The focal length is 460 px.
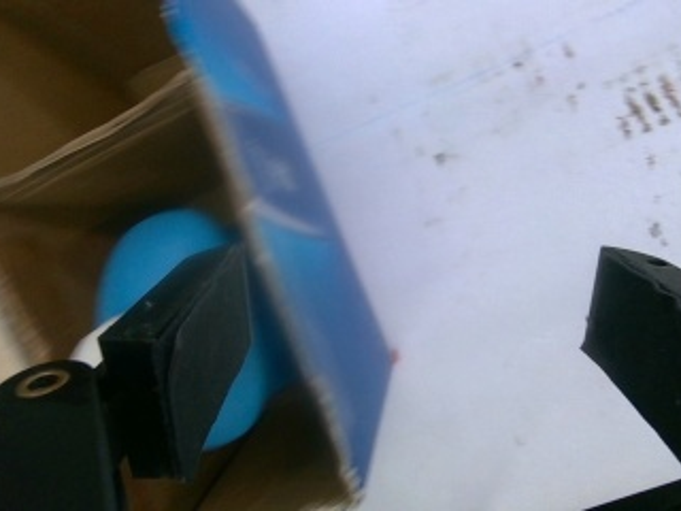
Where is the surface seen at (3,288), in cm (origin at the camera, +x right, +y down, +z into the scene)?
(-11.8, 1.2, 17.0)

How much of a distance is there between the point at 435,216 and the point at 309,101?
0.113 m

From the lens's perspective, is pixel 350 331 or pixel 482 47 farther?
pixel 482 47

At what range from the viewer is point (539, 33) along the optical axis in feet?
0.925

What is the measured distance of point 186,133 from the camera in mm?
193

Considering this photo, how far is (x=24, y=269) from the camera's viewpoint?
18.1 cm

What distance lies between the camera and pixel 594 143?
28.2cm

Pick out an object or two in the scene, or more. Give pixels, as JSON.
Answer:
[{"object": "box wall", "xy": [305, 265]}]

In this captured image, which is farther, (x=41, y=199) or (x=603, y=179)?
(x=603, y=179)

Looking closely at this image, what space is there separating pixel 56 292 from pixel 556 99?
0.290 metres

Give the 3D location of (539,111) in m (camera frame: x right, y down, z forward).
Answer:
(0.127, -0.092, 0.286)

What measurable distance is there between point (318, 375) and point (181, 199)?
0.557 ft

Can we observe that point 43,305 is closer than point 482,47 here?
Yes

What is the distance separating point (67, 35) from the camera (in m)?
0.252

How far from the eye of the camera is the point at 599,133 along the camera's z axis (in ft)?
0.922

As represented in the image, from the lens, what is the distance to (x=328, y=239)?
263 mm

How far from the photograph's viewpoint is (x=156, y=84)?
0.315 meters

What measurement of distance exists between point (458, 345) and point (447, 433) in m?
0.062
